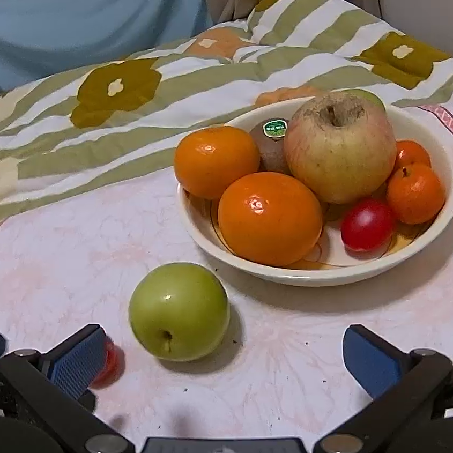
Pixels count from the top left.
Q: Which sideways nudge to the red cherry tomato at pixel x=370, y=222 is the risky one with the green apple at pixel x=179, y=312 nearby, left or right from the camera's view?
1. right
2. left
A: 2.
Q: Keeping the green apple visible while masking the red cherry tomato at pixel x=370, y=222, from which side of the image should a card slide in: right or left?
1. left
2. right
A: 2.
